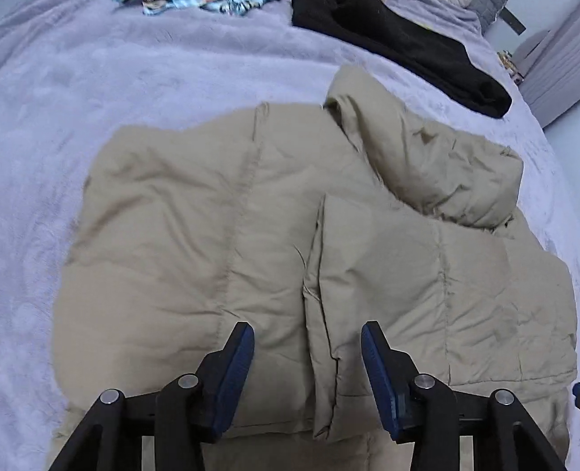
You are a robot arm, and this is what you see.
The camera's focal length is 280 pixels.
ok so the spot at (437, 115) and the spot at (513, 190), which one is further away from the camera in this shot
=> The farther one is the spot at (437, 115).
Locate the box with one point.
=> I can't tell, because I don't see any box.
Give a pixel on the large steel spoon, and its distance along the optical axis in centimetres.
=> I can't find the large steel spoon in this picture.
